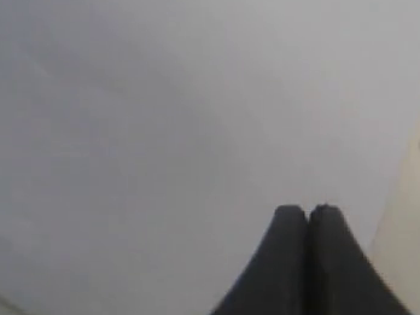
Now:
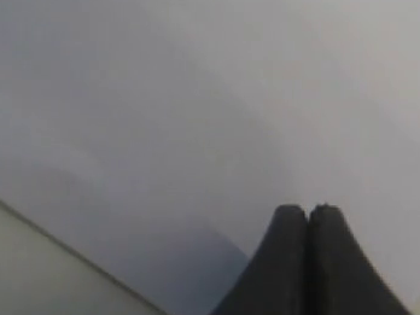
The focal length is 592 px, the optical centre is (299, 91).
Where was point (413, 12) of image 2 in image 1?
[330, 71]
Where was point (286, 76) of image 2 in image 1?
[214, 136]
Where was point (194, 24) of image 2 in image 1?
[129, 96]
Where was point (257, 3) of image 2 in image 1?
[186, 73]
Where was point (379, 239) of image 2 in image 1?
hidden
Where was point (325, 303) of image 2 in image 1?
on the gripper
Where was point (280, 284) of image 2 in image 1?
on the gripper
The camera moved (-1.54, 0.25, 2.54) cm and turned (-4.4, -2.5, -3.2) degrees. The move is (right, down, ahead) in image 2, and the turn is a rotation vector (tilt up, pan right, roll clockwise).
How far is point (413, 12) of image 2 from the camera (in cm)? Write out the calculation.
Same point in image 1: (330, 71)
Lens distortion: small
Corrected for the turn = (330, 71) rotated by (4.4, 2.5, 3.2) degrees = (359, 28)
Shift in x = 359 - 413 = -54 px
Pixels from centre = 359 - 299 = 60 px
Depth = (focal length * move right - pixels from centre * move ahead) / shift = (592 * (-1.54) - 60 * 2.54) / (-54) = (-911.68 - 152.4) / (-54) = -1064.08 / (-54) = 19.7 cm
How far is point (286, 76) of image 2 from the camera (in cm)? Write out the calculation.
Same point in image 1: (214, 136)
Lens distortion: small
Corrected for the turn = (214, 136) rotated by (4.4, 2.5, 3.2) degrees = (239, 86)
Shift in x = 239 - 286 = -47 px
Pixels from centre = 239 - 299 = -60 px
Depth = (focal length * move right - pixels from centre * move ahead) / shift = (592 * (-1.54) - (-60) * 2.54) / (-47) = (-911.68 - (-152.4)) / (-47) = -759.28 / (-47) = 16.2 cm
